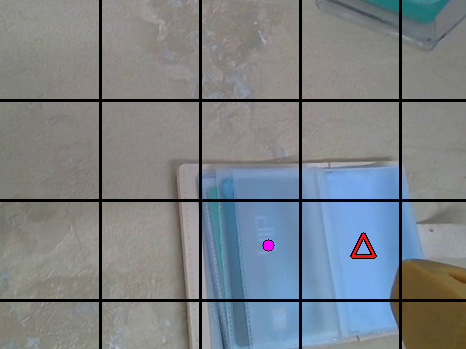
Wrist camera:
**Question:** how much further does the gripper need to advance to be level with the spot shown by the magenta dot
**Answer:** 10.7 cm.

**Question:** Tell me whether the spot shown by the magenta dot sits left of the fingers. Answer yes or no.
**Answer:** No.

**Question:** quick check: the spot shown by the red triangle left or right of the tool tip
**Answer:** Right.

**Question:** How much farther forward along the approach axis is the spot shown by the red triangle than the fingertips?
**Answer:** 12.2 cm.

